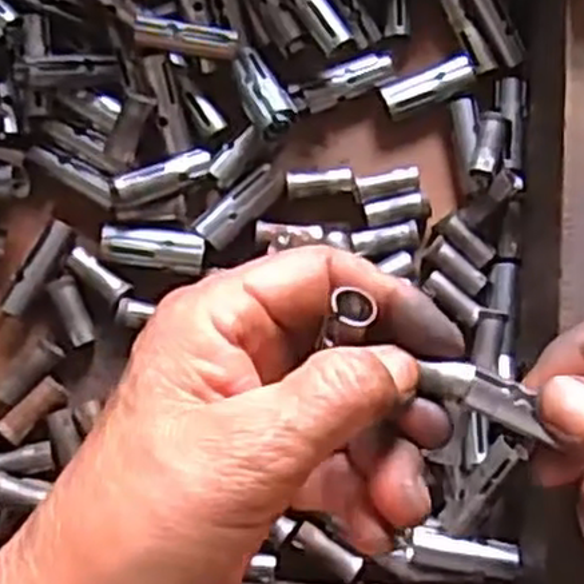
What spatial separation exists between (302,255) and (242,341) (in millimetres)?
29

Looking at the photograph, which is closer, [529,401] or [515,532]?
[529,401]

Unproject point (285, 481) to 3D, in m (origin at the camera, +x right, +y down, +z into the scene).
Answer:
(-0.001, 0.044, 0.216)

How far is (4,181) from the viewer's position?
0.327 metres

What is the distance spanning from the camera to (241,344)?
0.782ft

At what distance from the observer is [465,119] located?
343 millimetres

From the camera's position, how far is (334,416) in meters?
0.218

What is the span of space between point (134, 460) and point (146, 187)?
135 millimetres

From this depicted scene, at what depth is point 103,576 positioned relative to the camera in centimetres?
21.0

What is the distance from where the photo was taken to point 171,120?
33.8cm

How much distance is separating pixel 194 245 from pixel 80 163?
0.053m

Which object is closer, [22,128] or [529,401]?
[529,401]

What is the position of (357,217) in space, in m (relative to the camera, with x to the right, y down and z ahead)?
(0.025, -0.028, 0.343)

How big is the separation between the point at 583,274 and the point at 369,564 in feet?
0.409

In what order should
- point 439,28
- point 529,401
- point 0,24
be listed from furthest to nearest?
point 439,28 → point 0,24 → point 529,401

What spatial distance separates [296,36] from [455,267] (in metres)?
0.104

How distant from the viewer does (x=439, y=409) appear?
25.0 cm

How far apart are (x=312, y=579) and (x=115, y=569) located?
127mm

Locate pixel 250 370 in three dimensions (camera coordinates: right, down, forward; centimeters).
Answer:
(-1.0, 2.0, 23.8)

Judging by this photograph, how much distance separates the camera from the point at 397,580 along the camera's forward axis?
12.72 inches

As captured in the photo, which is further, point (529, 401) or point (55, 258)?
point (55, 258)

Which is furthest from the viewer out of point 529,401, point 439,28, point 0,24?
point 439,28

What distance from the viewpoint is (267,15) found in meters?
0.338
